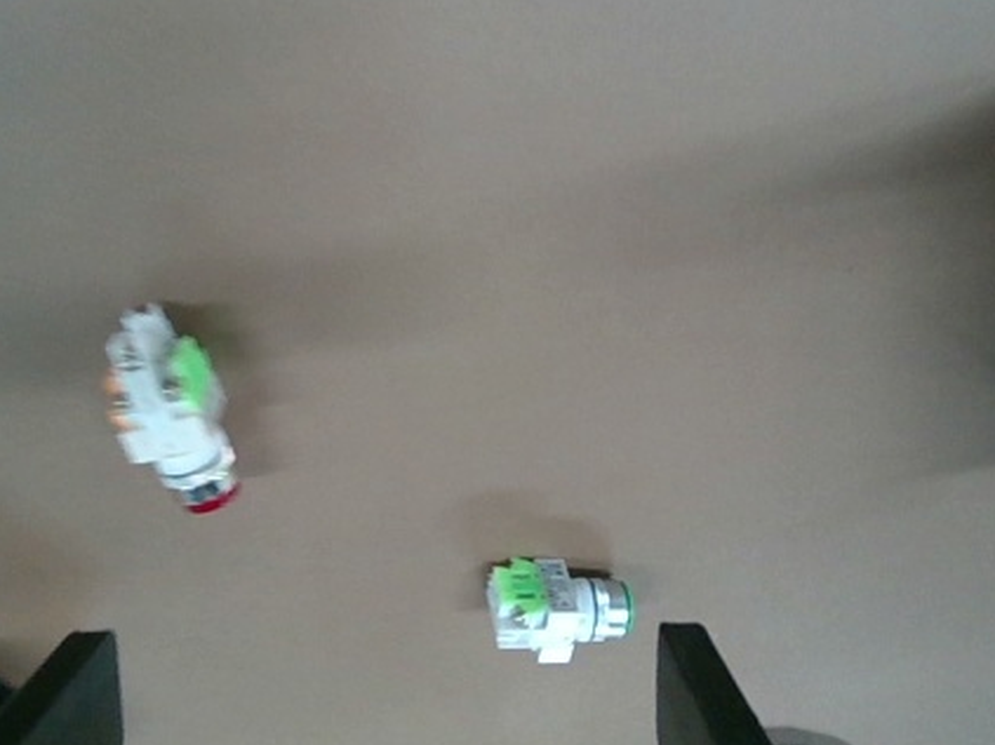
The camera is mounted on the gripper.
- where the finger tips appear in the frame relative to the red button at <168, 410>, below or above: below
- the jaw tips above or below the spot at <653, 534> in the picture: below
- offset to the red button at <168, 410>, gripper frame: left: 9.5 cm; up: 0.8 cm; forward: 17.3 cm
